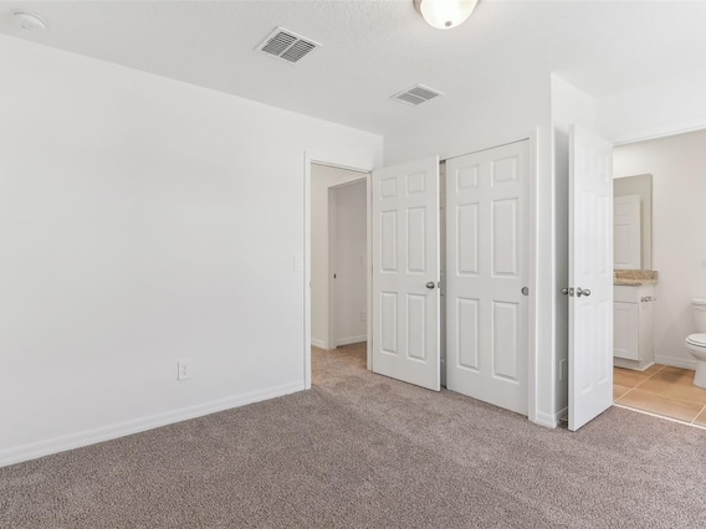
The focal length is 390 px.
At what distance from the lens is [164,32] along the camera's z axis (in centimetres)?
213

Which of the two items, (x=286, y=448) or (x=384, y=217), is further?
(x=384, y=217)

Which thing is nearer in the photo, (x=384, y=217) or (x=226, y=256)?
(x=226, y=256)

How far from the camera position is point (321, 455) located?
2.23 meters

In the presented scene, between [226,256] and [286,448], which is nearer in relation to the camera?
[286,448]

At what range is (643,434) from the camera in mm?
2511

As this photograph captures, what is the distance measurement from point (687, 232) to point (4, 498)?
221 inches

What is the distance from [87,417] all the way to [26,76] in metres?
2.02

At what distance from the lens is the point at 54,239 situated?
225cm

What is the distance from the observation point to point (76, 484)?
6.34 feet

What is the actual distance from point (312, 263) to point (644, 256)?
3728mm

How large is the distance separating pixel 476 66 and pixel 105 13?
2126 millimetres

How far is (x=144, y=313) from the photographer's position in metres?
2.55

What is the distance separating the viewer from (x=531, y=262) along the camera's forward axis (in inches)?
107

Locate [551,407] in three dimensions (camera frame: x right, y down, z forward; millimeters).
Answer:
(1328, 963, 2627)

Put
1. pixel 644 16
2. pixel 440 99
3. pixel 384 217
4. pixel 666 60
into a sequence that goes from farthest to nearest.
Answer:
pixel 384 217
pixel 440 99
pixel 666 60
pixel 644 16

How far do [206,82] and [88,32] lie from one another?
745 millimetres

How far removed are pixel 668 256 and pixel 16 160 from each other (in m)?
5.50

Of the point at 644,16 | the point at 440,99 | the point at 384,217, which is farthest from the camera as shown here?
the point at 384,217

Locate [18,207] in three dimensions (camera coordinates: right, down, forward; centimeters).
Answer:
(-187, -32, 215)

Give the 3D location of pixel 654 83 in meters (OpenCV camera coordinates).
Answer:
(2.09, -1.25, 2.73)

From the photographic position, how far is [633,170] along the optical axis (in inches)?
168

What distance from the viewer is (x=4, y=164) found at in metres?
2.11
